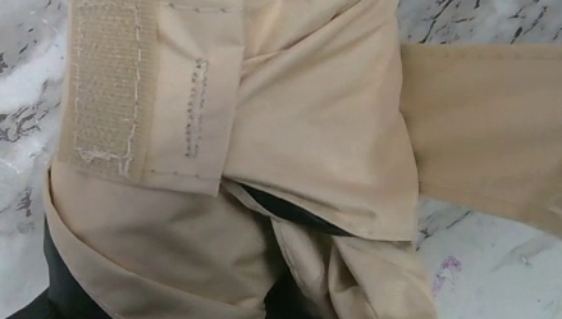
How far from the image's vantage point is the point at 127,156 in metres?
0.085

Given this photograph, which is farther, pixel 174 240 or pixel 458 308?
pixel 458 308

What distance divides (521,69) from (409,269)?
3.6 cm

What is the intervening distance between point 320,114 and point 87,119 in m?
0.037

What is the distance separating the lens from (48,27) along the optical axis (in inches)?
5.22

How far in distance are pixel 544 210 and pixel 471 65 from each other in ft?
0.088

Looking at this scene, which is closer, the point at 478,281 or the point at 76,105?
the point at 76,105

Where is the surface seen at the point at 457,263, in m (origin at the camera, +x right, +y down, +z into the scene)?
(0.049, 0.029, 0.163)

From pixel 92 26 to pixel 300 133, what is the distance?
0.120 ft

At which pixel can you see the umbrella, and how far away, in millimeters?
(286, 158), 89 millimeters

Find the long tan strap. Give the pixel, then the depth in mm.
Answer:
(529, 132), 90 mm

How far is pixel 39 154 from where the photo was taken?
137 millimetres

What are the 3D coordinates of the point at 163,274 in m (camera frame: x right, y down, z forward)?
(-0.019, 0.019, 0.089)

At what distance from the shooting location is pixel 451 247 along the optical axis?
0.530 ft

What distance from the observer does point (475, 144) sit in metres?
0.097

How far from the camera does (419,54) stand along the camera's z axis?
106 millimetres

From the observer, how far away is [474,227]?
0.529 ft

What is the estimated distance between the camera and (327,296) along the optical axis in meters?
0.100

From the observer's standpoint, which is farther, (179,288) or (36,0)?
(36,0)
